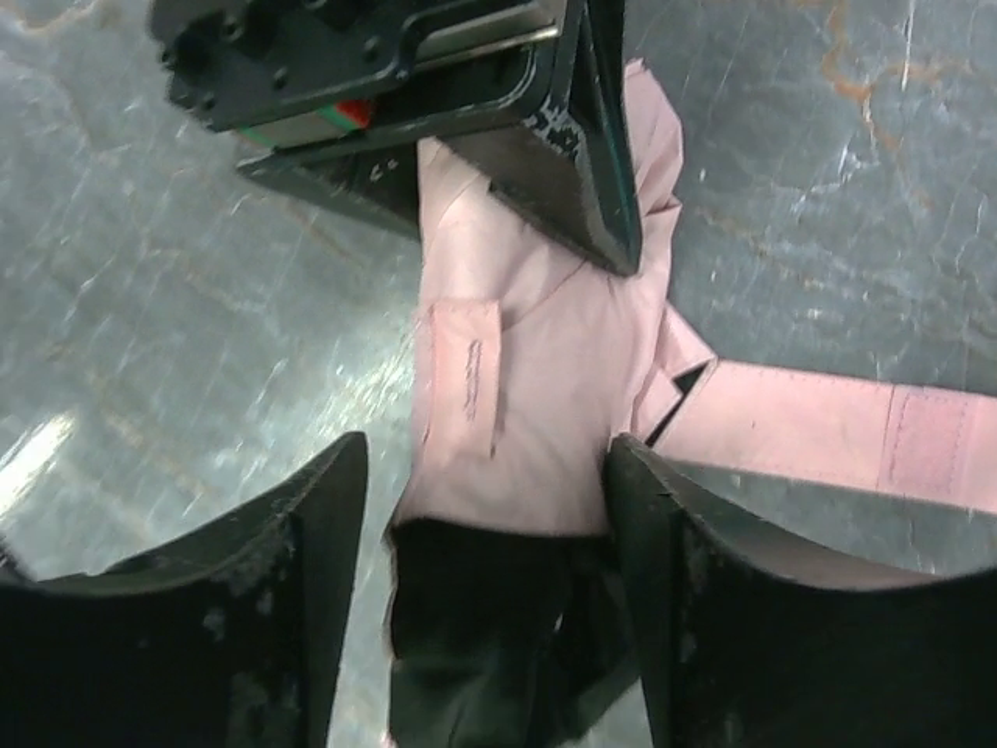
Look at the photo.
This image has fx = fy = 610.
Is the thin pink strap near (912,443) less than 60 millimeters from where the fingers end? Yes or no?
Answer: no
